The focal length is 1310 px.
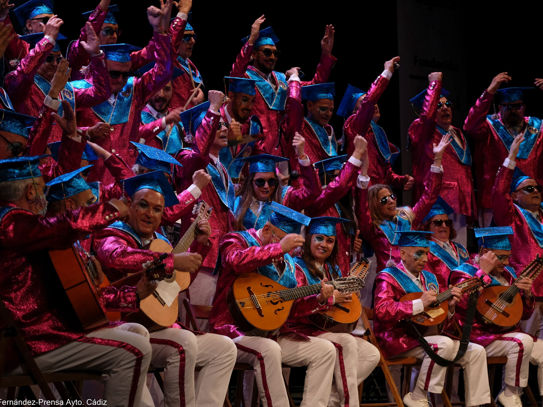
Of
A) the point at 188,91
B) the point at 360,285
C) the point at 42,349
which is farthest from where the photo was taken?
the point at 188,91

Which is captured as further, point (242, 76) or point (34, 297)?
point (242, 76)

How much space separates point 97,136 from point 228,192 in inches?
51.2

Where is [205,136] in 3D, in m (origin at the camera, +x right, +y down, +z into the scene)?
(-0.48, -0.49, 9.49)

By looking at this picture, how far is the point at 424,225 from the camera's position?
1200cm

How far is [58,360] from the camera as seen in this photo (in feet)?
18.3

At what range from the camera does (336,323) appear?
8.85 metres

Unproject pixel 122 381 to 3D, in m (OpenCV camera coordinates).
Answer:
(-0.65, 0.78, 5.72)

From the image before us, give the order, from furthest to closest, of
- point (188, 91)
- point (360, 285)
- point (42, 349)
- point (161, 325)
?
point (188, 91) > point (360, 285) > point (161, 325) > point (42, 349)

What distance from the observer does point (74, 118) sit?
8.36 m

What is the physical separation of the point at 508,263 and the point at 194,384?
19.0ft

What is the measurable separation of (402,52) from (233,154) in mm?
4648

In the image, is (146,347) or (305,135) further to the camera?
(305,135)

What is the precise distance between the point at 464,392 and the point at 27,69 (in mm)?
5736

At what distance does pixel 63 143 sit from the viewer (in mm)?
8338

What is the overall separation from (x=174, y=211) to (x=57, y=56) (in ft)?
7.44

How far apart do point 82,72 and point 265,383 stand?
13.7 ft

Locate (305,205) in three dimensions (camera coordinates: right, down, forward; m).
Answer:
(0.28, 0.01, 10.56)

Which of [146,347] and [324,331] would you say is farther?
[324,331]

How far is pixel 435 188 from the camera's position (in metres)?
11.9

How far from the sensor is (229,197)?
9.69m

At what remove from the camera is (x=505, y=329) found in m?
10.4

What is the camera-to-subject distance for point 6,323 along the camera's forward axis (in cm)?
527
